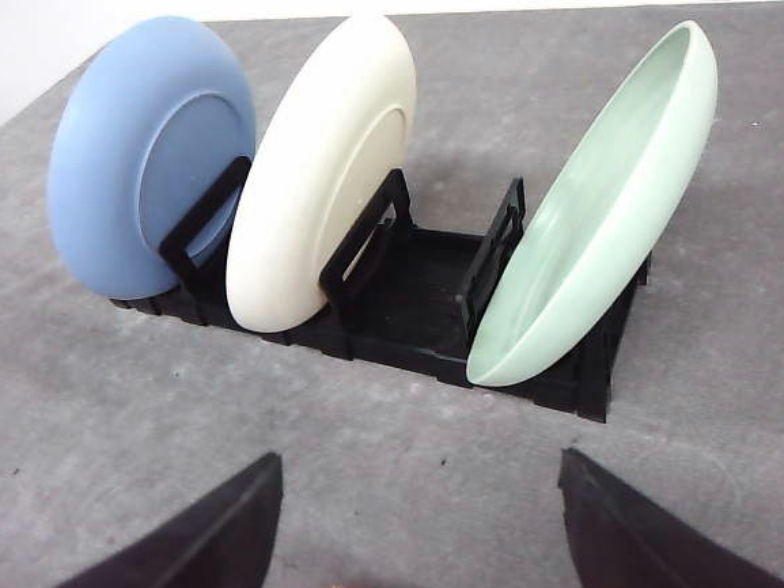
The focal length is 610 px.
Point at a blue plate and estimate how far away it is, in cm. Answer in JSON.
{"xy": [158, 114], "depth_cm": 35.6}
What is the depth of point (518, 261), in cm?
39.1
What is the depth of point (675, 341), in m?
0.366
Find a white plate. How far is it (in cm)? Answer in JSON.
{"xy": [340, 128], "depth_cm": 30.5}
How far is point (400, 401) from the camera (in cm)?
38.6
